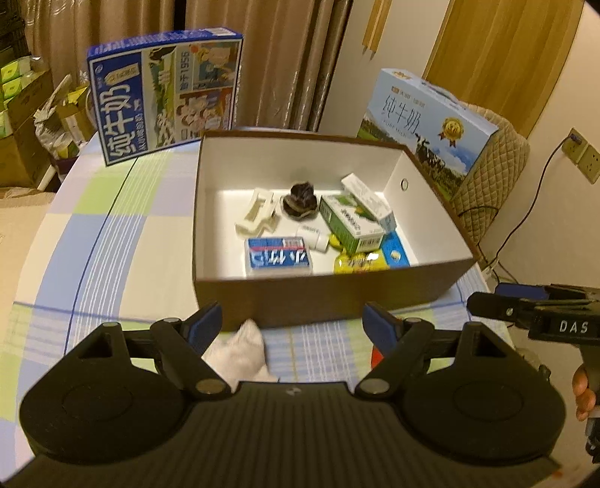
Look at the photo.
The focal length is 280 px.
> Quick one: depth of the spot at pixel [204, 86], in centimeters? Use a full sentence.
Looking through the camera, the spot at pixel [204, 86] is about 44.7 centimeters away.
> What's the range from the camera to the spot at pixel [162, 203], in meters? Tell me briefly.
The depth of the spot at pixel [162, 203] is 0.416 meters.
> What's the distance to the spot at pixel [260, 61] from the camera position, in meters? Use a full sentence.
Measured from the camera, the spot at pixel [260, 61] is 1.241 meters away.
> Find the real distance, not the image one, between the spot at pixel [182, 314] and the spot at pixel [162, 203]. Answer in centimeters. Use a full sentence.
A string stretched from the spot at pixel [182, 314] to the spot at pixel [162, 203] would measure 19.7 centimeters.
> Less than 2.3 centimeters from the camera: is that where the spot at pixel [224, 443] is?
nope
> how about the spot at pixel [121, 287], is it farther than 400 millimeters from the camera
nope
